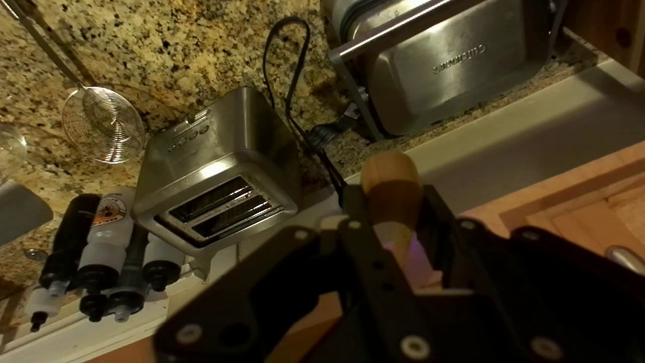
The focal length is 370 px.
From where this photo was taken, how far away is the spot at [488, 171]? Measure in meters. 0.63 meters
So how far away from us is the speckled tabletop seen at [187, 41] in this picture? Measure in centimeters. 61 centimeters
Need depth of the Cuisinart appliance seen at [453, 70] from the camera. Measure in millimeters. 562 millimeters
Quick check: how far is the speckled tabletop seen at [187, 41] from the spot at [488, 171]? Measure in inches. 22 inches
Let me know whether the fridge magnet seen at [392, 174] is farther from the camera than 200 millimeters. no
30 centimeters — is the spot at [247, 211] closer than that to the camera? no
